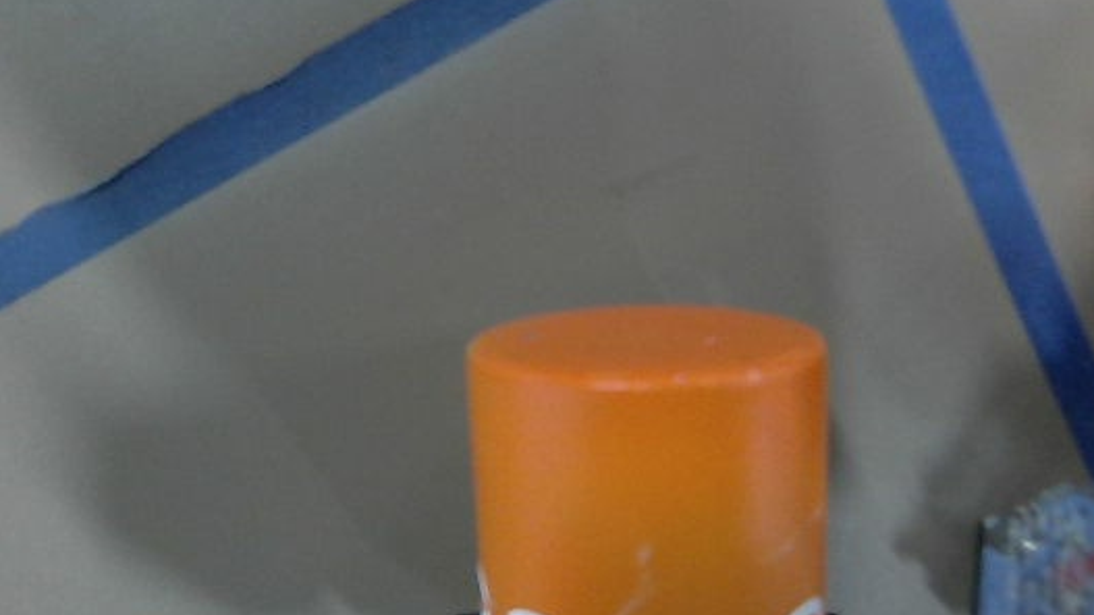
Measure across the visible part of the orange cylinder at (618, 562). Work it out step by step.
Actual size ≈ 4.4 cm
Opposite edges: (478, 562), (825, 562)
Size in pixels = 825 - 478 = 347 px
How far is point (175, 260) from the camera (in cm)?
16.1
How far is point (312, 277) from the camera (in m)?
0.16
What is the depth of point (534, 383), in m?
0.11
